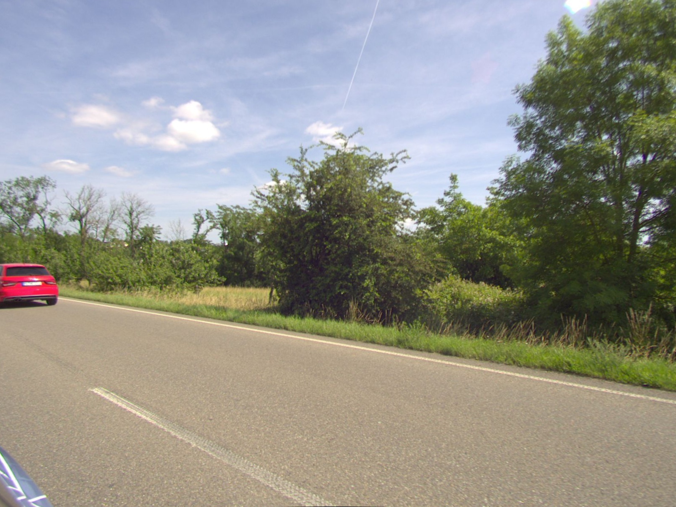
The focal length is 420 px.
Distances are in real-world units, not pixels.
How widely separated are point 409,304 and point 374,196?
3.42 m

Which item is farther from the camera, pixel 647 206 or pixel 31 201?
pixel 31 201

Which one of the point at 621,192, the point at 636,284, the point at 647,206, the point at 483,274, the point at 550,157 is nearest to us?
the point at 621,192

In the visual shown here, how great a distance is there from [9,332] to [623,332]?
1500cm

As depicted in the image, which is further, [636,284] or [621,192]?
[636,284]

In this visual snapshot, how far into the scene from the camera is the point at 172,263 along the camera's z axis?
101ft

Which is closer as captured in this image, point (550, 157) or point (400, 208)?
point (400, 208)

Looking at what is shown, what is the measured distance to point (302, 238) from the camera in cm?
1315

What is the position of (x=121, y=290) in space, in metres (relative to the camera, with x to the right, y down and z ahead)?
(-12.07, 1.99, 23.51)

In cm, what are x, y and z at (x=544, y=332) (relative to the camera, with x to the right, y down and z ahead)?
(609, 225, 1244)

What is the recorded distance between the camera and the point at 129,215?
259 feet

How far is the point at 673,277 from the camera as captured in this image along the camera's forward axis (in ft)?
41.1

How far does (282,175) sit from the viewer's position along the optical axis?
13008mm

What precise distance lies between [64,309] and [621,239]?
716 inches

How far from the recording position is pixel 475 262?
79.2 ft

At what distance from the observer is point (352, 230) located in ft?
38.6

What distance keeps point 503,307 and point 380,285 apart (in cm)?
833

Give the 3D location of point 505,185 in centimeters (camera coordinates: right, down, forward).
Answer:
(485, -191, 1221)

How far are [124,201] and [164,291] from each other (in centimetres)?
6384

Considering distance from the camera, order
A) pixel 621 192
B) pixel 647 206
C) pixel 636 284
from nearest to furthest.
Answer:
pixel 621 192 < pixel 647 206 < pixel 636 284

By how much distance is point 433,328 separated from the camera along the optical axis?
1468cm

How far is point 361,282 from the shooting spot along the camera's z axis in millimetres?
11885

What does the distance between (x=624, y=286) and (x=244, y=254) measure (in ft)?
232
